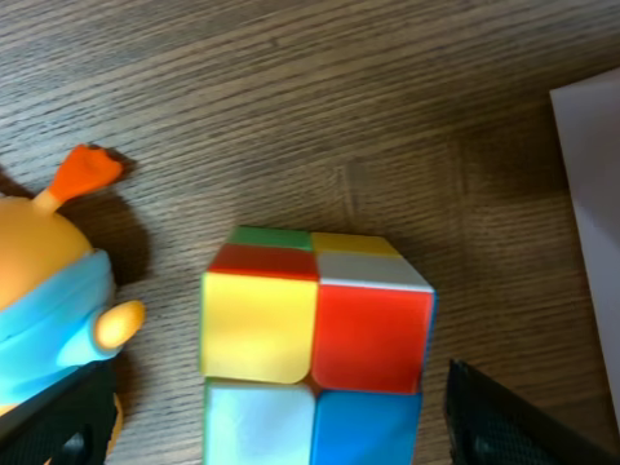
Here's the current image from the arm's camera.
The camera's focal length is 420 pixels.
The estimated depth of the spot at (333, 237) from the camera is 5.2 in.
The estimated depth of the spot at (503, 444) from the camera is 2.9 in.
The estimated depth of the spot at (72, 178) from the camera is 4.5 in.
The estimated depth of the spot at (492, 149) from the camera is 5.4 in.
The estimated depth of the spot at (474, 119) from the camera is 5.3 in.
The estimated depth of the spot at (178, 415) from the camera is 5.9 in.
